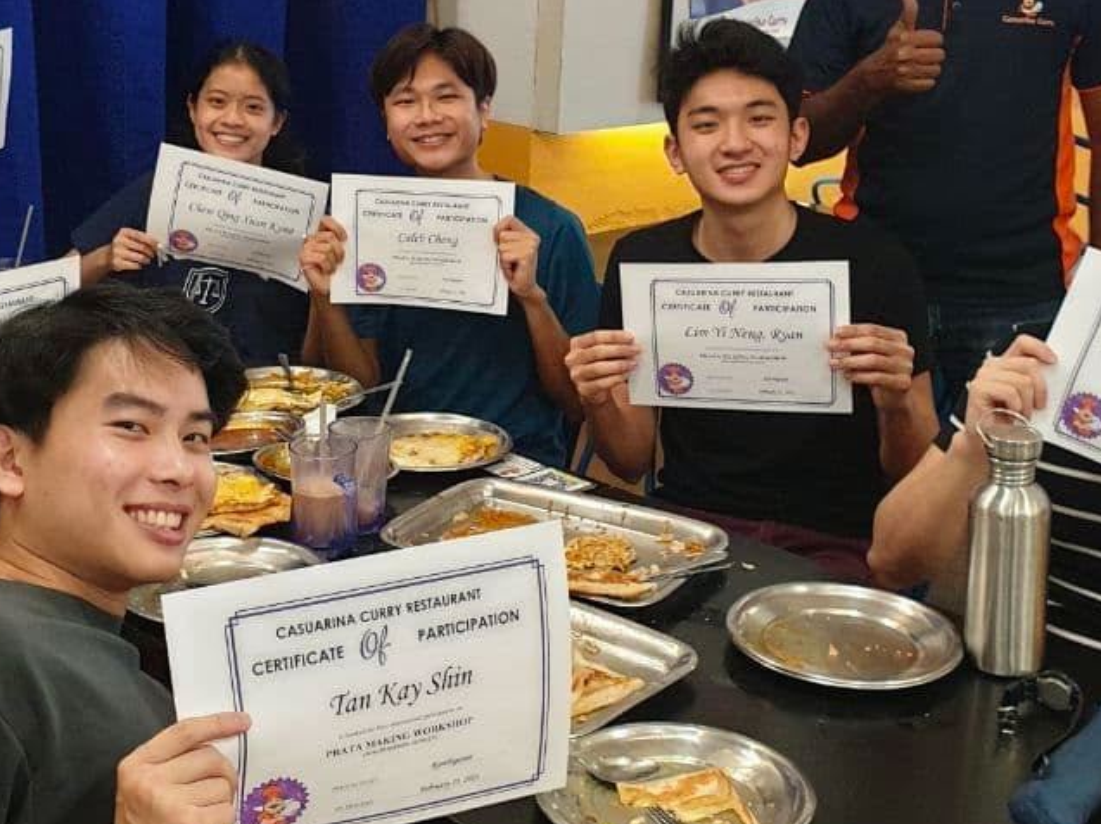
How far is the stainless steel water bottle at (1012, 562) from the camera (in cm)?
175.0
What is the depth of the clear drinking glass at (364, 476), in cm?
218.0
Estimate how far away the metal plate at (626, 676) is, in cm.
181.7
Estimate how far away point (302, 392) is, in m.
2.799
